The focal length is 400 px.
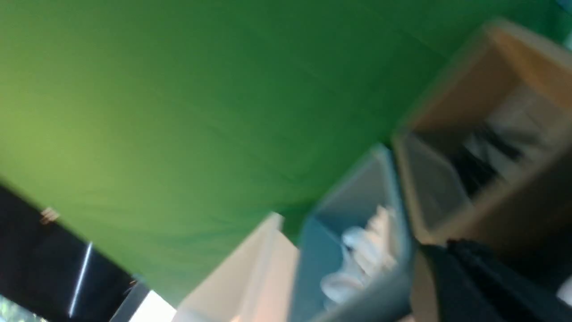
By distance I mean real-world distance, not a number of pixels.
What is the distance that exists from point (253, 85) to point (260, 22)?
0.10 m

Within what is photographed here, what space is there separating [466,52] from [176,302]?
84.2 centimetres

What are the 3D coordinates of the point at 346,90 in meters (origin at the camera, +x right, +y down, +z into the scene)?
(0.086, -0.130, 0.673)

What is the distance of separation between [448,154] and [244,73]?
0.37 metres

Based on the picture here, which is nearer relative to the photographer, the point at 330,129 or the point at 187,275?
the point at 330,129

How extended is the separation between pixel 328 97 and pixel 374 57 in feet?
0.32

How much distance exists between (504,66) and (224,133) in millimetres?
469

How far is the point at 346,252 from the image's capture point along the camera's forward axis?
2.464ft

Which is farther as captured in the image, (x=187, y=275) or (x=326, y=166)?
(x=187, y=275)

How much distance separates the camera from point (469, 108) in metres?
0.63

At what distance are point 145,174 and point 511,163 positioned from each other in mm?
658

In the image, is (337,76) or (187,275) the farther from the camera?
(187,275)

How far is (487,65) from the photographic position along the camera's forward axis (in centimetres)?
59.8

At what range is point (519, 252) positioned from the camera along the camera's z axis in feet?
1.40

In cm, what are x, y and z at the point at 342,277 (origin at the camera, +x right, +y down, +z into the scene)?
(8.0, 18.0, 66.8)

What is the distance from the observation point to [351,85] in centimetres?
66.8

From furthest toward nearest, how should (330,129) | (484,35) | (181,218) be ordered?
(181,218) > (330,129) > (484,35)

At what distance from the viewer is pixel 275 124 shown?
723 mm

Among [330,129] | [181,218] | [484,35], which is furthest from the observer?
[181,218]

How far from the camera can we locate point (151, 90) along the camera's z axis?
0.72m

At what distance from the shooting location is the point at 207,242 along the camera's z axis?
89.0 centimetres

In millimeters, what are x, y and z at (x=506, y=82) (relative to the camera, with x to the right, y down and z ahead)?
(316, -129, 606)

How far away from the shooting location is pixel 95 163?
827 millimetres
